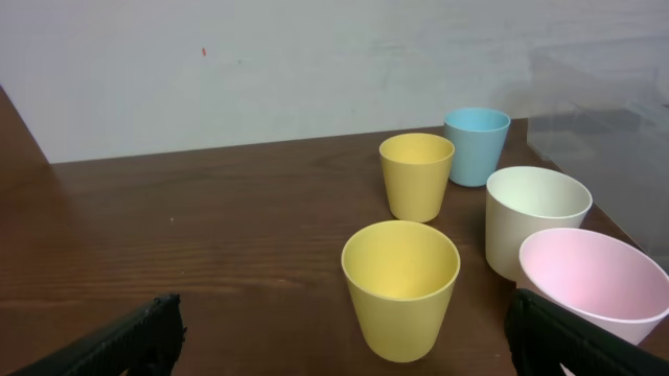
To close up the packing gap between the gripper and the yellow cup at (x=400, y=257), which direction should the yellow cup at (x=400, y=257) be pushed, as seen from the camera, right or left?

left

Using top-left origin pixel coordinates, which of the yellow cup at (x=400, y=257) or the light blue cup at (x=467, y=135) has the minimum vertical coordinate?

the light blue cup

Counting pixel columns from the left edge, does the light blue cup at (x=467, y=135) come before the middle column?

no

